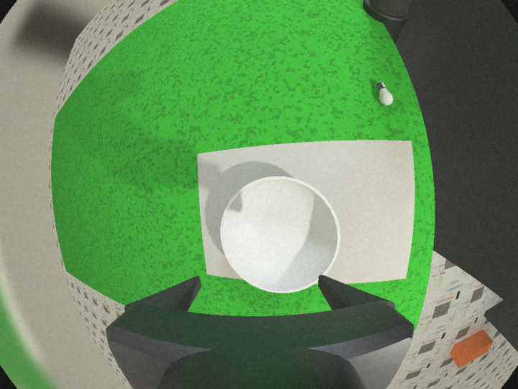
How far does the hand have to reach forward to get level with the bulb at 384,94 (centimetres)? 6.4 centimetres
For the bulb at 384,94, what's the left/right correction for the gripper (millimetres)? 170 millimetres to the right
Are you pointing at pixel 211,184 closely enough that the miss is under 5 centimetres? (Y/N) N
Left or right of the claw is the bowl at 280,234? right
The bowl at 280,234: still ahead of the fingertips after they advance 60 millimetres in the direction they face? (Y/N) Y
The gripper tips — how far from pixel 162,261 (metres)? 0.292 metres
